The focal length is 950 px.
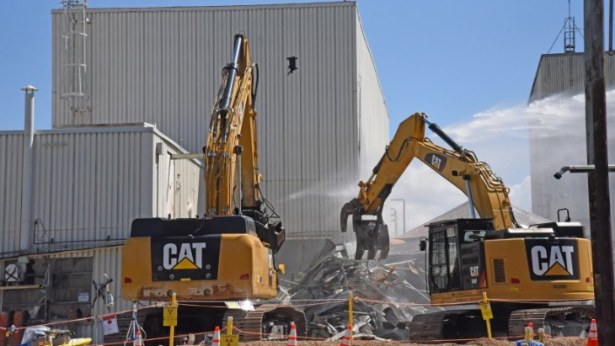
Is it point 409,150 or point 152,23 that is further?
point 152,23

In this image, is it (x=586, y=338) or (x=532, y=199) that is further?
(x=532, y=199)

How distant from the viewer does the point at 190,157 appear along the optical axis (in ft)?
109

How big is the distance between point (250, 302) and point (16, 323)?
38.7 ft

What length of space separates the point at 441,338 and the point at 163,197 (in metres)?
13.3

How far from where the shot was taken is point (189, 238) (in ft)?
64.3

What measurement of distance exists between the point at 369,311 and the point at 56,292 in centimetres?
991

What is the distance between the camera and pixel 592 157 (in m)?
11.4

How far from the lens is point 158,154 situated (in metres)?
31.6

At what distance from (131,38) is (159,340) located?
73.5ft

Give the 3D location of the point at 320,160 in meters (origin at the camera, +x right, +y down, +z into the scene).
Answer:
(0.55, -0.53, 39.59)

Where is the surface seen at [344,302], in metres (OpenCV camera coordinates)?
(1.12, 3.89, 28.38)

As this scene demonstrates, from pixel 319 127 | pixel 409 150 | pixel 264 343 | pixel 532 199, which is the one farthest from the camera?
pixel 532 199

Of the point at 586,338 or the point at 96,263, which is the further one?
the point at 96,263

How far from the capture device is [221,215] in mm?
21109

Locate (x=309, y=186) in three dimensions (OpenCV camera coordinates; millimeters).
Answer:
(88, 565, 39656)

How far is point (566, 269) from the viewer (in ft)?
68.6

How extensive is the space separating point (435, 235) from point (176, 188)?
44.2 feet

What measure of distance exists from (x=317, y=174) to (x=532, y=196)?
1560cm

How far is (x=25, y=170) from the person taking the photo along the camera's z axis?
3089 centimetres

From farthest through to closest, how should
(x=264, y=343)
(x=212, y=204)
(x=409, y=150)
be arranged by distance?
1. (x=409, y=150)
2. (x=212, y=204)
3. (x=264, y=343)

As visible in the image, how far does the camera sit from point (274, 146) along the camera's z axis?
3988 cm

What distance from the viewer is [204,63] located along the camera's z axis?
4044 centimetres
